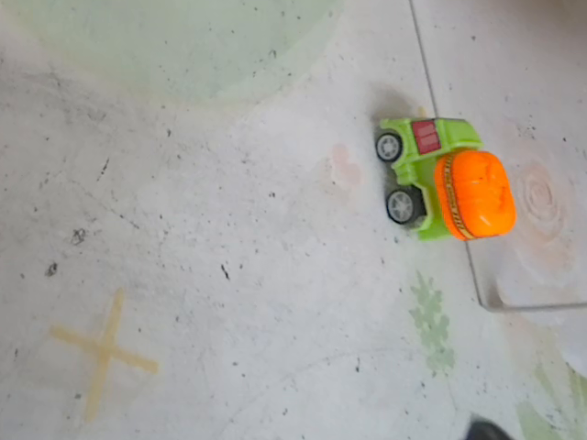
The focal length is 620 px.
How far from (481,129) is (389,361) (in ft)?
0.42

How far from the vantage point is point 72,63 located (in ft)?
0.56

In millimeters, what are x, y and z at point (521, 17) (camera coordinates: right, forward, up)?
(123, 369, 109)

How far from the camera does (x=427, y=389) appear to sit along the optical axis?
0.832 feet

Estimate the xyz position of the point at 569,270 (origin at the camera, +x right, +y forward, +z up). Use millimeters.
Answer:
(127, 343, -19)

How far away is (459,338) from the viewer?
0.893ft

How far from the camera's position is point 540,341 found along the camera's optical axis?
0.31 m

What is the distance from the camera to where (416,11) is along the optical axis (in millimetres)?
299

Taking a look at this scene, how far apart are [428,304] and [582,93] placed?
20.4 centimetres

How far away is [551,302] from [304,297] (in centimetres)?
15.5

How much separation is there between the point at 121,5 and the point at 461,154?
13.2cm

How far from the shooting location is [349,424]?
22.4 cm

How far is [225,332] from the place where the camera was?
195 millimetres

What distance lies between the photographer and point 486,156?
0.24 m

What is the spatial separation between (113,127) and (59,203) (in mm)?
29

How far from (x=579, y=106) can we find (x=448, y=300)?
180 mm

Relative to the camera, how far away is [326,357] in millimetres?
222

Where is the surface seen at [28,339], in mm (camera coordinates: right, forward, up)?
(-68, 152, -28)
